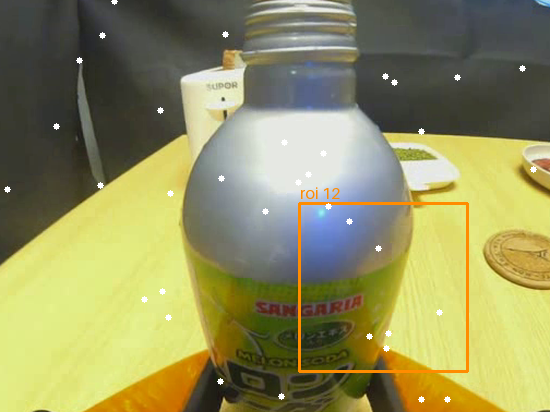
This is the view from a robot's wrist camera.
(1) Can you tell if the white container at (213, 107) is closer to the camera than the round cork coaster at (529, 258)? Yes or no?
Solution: No.
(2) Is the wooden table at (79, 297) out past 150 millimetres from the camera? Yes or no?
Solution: Yes.
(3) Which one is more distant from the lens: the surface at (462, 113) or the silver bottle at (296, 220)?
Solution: surface at (462, 113)
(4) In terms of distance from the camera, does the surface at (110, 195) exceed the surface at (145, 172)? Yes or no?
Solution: No.
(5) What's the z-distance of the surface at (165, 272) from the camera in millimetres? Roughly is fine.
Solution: 300
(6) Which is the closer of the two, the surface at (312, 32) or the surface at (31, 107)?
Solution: surface at (312, 32)
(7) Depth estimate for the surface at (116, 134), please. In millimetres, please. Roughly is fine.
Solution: 827
